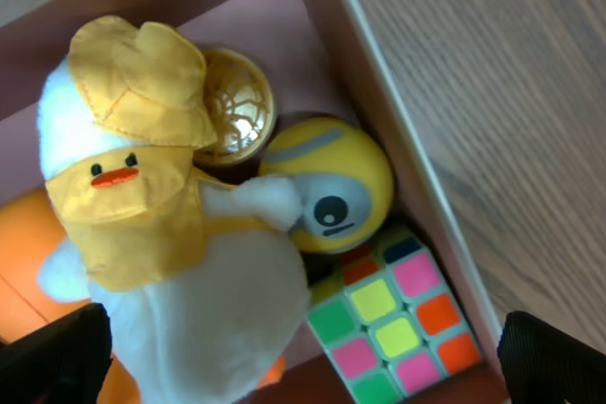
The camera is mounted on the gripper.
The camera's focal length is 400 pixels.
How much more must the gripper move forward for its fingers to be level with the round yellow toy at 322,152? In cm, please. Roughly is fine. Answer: 7
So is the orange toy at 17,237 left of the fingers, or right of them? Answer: left
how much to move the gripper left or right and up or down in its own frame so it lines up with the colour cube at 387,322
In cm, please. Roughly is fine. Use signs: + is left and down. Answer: -3, 5
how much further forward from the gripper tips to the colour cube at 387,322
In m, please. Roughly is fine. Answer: 0.05
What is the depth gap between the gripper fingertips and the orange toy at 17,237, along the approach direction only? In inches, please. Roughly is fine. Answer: 2
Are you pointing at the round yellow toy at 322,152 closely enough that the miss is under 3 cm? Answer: Yes.
